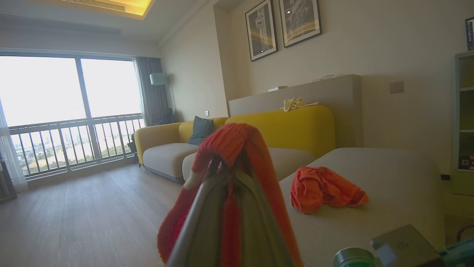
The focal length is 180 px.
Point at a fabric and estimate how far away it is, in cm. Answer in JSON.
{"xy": [320, 186], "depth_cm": 54.7}
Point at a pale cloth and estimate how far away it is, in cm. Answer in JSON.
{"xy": [293, 103], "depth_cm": 153.7}
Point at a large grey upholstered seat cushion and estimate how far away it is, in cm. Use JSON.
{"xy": [289, 158], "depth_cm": 116.4}
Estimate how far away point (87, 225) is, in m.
1.33
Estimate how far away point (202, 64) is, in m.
2.69
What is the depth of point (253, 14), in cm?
226.8
